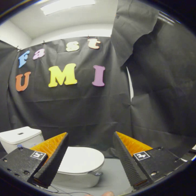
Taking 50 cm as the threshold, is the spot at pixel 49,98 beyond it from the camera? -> yes
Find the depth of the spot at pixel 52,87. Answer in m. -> About 0.881 m from the camera.
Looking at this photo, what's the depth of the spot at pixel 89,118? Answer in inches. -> That's 35.4 in.
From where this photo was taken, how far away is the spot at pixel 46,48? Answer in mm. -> It's about 883 mm away.
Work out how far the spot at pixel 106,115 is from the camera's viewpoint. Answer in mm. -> 912 mm from the camera.
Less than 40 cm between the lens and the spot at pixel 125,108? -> no
